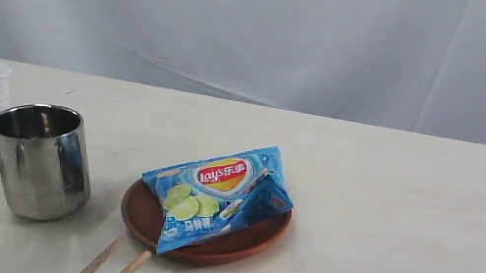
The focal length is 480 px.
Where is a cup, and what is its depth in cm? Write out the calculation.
Location: (37, 159)
Opposite edges: (33, 105), (48, 220)
Size in the image = √((48 - 33)² + (220 - 105)²) = 116 px
Physical size ≈ 9.9 cm
Distance = focal length × physical size / size in the image = 480 × 9.9 / 116 = 41.0 cm
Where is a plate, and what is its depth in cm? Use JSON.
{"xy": [224, 246], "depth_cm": 40.8}
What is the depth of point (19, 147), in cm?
37.2
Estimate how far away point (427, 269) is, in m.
0.429
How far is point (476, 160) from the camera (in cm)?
63.2
